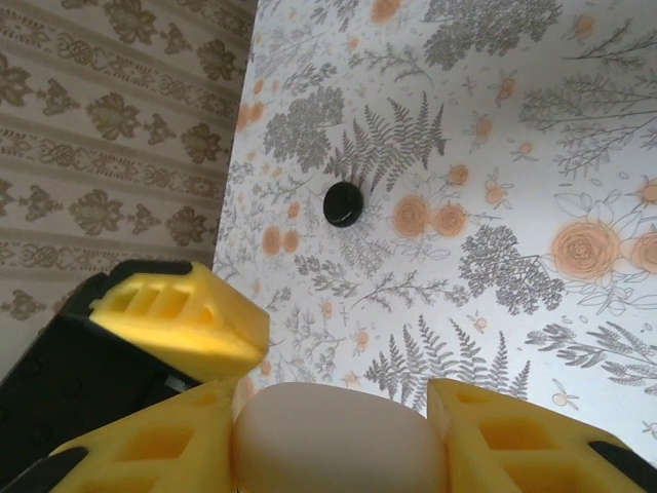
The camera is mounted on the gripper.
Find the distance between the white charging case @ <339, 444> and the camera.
6.8cm
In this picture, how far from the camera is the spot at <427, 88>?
38.0cm
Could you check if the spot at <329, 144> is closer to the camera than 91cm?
yes
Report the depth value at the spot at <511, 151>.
31.6cm
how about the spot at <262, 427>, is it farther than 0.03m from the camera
yes
